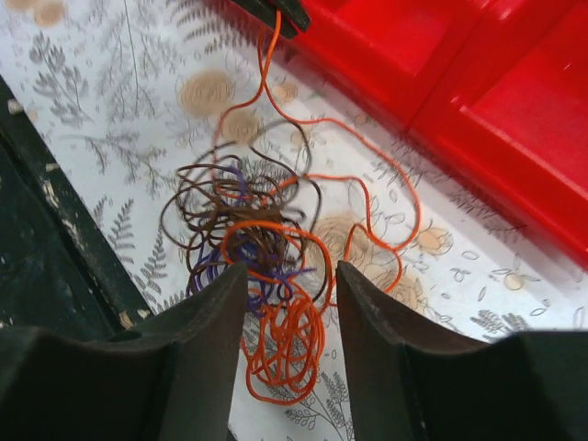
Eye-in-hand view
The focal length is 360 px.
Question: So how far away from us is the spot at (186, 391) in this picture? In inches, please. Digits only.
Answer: 2.8

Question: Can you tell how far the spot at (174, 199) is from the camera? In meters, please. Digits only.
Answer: 0.235

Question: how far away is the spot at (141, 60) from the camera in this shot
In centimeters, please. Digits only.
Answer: 27.6

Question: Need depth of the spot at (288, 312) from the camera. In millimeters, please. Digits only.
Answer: 200

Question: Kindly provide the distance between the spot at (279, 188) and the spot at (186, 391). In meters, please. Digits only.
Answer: 0.168

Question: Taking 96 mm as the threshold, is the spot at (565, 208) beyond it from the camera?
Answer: yes

